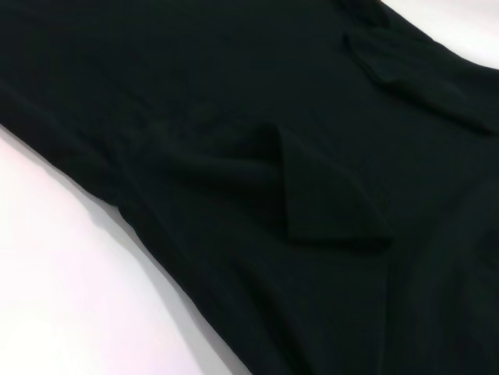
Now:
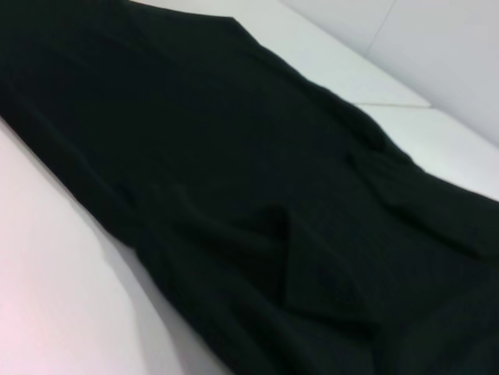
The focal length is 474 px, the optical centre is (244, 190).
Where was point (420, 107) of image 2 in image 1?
out of view
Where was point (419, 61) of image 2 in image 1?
out of view
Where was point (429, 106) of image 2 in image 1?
out of view
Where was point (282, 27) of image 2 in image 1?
out of view
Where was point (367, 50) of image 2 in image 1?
out of view
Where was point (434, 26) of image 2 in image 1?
out of view
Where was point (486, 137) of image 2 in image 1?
out of view
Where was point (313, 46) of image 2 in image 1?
out of view
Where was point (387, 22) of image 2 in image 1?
out of view
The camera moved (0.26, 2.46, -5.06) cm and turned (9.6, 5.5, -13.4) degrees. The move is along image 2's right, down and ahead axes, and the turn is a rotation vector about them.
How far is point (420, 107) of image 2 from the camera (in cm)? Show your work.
Same point in image 1: out of view, so can't triangulate
Depth by eye ≈ 94.4 cm
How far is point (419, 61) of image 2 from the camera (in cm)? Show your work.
Same point in image 1: out of view, so can't triangulate
Depth by eye ≈ 100.2 cm
